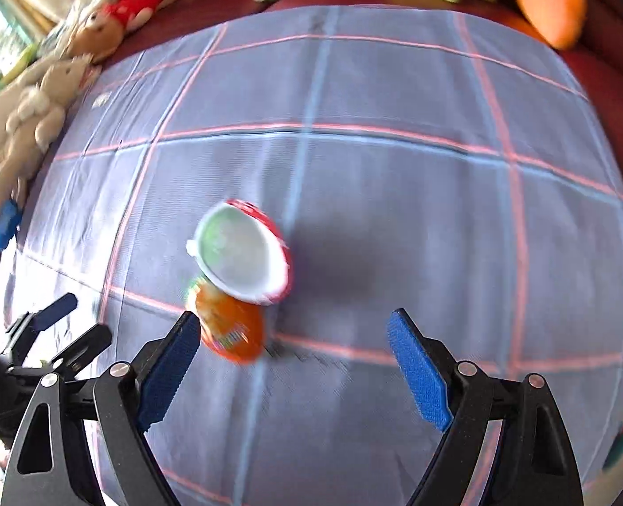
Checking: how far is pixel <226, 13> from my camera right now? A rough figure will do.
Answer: 434 millimeters
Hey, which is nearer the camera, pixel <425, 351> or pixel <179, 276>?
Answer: pixel <425, 351>
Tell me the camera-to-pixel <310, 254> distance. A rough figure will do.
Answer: 184 millimeters
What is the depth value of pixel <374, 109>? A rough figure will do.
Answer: 207 millimeters
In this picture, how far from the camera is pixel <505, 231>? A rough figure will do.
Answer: 164 millimeters
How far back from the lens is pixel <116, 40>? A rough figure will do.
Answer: 431 millimeters
